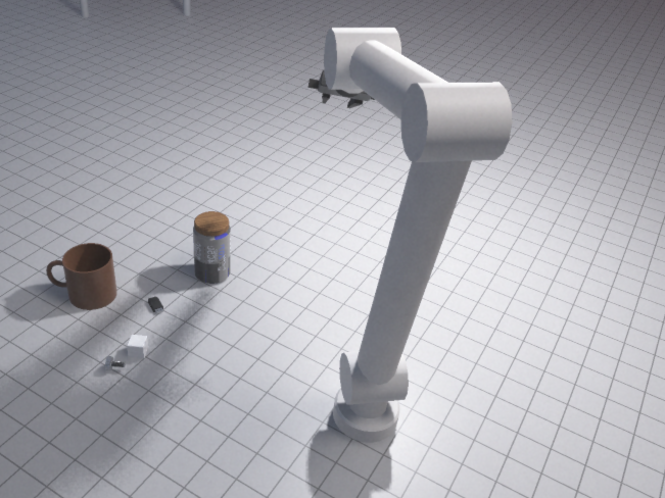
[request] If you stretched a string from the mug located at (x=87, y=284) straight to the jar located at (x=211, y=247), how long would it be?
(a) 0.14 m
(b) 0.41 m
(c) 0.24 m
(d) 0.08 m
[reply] (c) 0.24 m
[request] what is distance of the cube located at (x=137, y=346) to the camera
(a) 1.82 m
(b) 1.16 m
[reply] (b) 1.16 m
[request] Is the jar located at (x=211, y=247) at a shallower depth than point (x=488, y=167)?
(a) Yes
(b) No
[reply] (a) Yes
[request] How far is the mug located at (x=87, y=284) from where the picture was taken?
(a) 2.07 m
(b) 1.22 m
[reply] (b) 1.22 m
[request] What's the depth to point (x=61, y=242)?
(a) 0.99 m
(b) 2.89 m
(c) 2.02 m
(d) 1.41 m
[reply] (d) 1.41 m
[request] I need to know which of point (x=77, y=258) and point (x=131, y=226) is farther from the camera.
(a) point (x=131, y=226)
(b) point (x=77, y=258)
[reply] (a) point (x=131, y=226)
